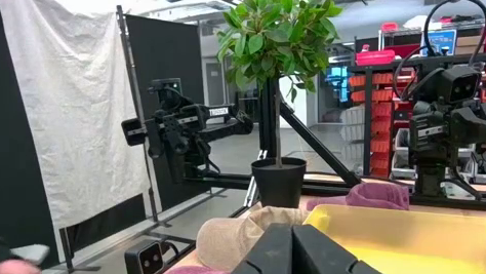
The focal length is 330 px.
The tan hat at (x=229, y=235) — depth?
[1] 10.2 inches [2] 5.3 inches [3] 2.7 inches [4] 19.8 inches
[4]
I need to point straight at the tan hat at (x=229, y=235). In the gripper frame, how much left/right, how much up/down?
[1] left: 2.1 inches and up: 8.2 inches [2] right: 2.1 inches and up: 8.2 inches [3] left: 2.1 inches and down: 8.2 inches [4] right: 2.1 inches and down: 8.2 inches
[3]
